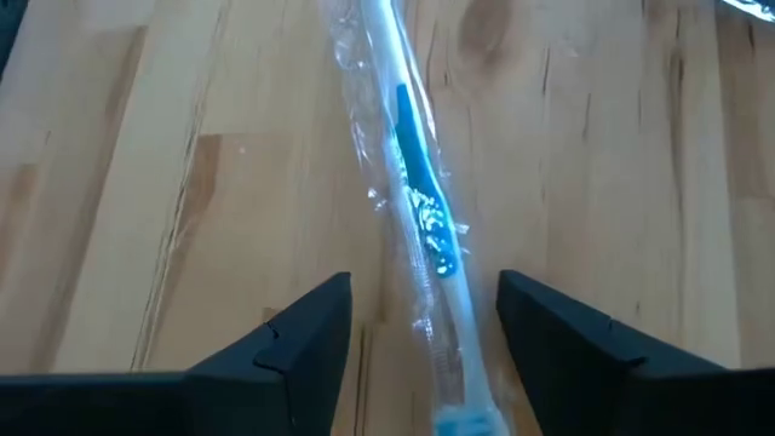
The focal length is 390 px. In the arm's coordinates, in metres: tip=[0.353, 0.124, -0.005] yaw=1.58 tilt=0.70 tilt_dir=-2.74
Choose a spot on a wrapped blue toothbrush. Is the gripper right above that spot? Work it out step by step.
Wrapped blue toothbrush: pixel (418, 218)
Where the gripper would land: (433, 285)
Gap right in the image ~ -0.004 m
Gap up in the image ~ 0.019 m
Image right, in the arm's axes = (cos(yaw), sin(yaw)) = (cos(1.58), sin(1.58)) = (-0.009, 1.000)
Image up, in the arm's axes = (-sin(yaw), cos(yaw)) = (-1.000, -0.009)
Move = gap right * image right + gap up * image up = -0.004 * (-0.009, 1.000) + 0.019 * (-1.000, -0.009) = (-0.019, -0.004) m
New position = tip + move = (0.353, 0.124) + (-0.019, -0.004) = (0.334, 0.120) m
Distance to move = sqrt((-0.019)**2 + (-0.004)**2) = 0.019 m
Lined up (within 0.02 m)? 0.019 < 0.02, so yes
